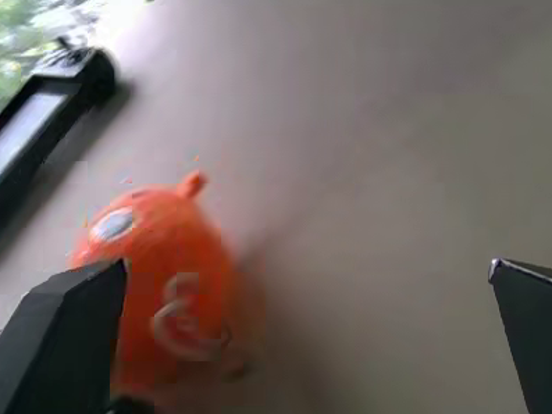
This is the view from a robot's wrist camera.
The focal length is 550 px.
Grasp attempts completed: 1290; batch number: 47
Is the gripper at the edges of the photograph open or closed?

Open, with its jaws apart

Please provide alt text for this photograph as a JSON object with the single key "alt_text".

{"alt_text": "A blurry view between dark gripper jaws of a rounded orange object on a plain greyish surface, with a black object at the upper left."}

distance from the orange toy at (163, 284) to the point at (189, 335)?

1.8 centimeters

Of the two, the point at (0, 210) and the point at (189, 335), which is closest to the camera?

the point at (189, 335)

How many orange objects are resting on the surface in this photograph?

There is one orange object on the surface.

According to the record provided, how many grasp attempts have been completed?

A total of 1290 grasp attempts have been completed.

